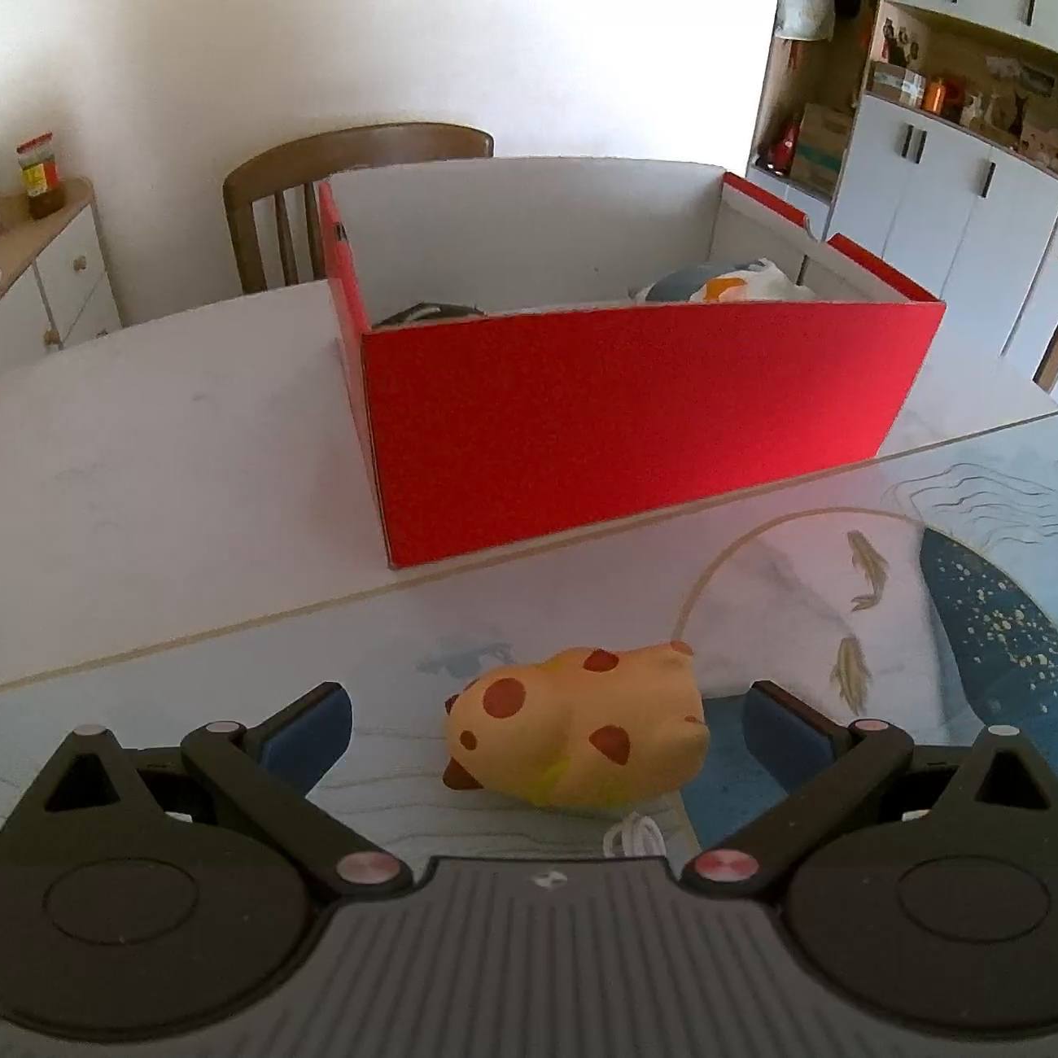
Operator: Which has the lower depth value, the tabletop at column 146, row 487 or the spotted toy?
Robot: the spotted toy
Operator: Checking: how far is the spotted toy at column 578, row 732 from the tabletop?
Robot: 9.9 inches
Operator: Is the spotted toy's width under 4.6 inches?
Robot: yes
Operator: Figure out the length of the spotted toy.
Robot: 2.8 inches
